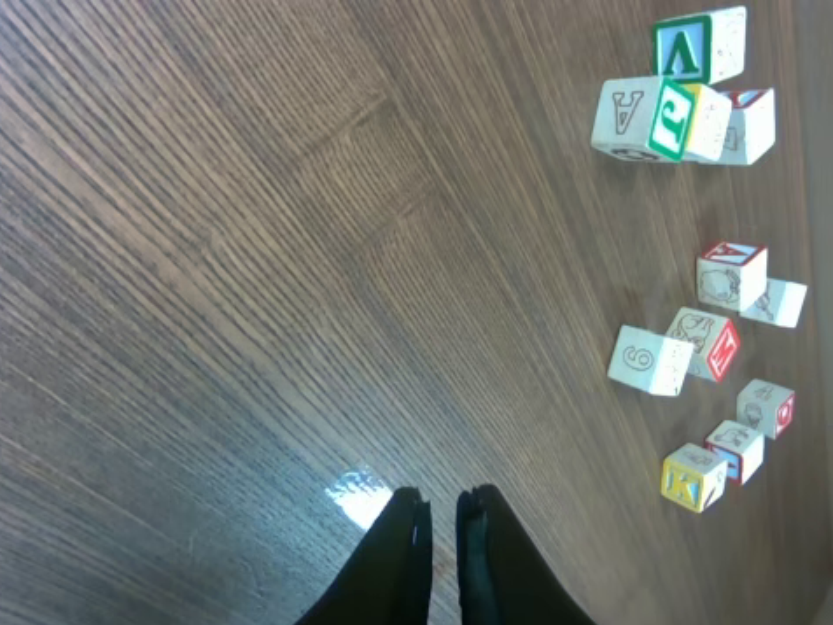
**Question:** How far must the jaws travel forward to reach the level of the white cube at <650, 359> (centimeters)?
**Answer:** Roughly 18.3 centimeters ahead of the tips.

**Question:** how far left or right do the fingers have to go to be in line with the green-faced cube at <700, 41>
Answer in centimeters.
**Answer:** I'd say 11.3 centimeters right.

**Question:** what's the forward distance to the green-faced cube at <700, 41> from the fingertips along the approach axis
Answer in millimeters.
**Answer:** Around 211 millimeters to go.

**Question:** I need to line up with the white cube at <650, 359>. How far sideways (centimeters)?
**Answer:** Roughly 10.3 centimeters right.

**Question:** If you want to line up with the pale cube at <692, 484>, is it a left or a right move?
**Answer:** Hmm, right.

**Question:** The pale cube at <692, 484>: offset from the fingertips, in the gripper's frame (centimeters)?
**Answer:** It's 15.8 centimeters right, 18.9 centimeters down and 21.4 centimeters forward.

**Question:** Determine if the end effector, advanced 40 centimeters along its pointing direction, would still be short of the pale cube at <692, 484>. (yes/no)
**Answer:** No.

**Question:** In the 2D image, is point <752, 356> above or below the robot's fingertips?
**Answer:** In the 2D image, point <752, 356> is above the robot's fingertips.

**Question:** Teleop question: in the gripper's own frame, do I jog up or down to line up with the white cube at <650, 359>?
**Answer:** Go down.

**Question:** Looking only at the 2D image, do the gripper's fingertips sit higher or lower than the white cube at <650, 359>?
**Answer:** The gripper's fingertips are lower in the 2D image.

